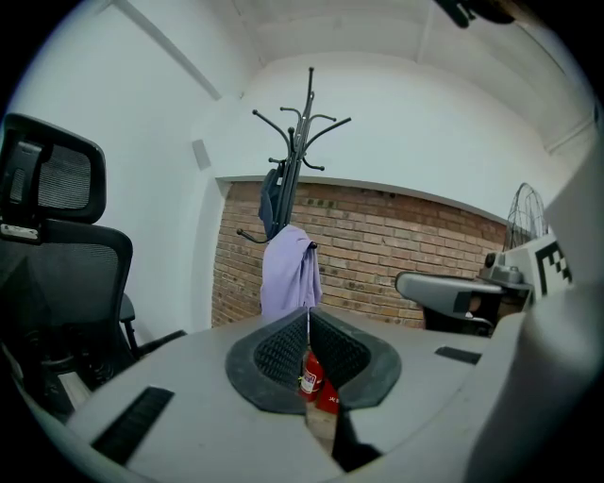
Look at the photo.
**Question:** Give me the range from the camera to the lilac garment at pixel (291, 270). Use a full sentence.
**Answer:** Measured from the camera, the lilac garment at pixel (291, 270) is 37.1 cm away.

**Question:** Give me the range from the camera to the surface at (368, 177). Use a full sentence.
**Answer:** Measured from the camera, the surface at (368, 177) is 67.1 cm away.

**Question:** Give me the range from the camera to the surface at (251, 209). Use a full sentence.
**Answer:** Measured from the camera, the surface at (251, 209) is 99.8 cm away.

